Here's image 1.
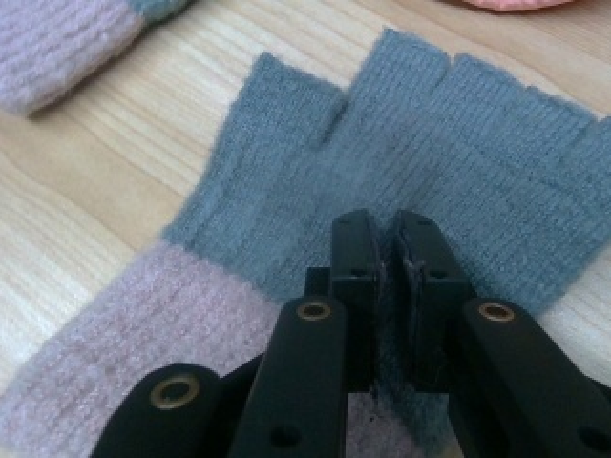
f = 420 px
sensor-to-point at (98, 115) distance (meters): 0.141
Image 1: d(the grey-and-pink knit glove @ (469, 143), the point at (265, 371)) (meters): 0.080
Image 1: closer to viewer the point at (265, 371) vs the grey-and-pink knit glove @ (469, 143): point at (265, 371)
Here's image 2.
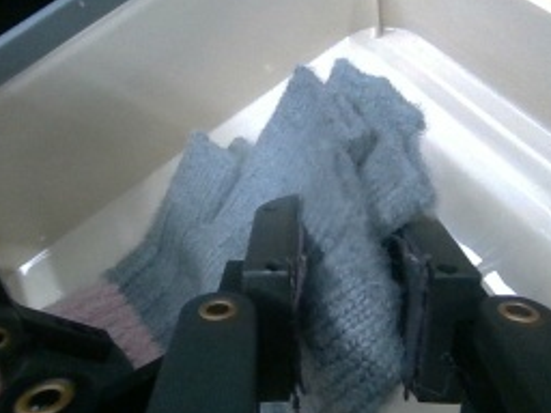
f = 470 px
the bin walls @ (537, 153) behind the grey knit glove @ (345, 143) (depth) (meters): 0.074
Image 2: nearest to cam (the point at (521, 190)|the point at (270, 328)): point at (270, 328)
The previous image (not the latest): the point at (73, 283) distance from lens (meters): 0.122
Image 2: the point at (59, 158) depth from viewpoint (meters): 0.195
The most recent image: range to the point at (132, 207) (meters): 0.221
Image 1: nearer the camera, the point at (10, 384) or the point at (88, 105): point at (10, 384)
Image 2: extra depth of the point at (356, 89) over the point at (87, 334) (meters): 0.022
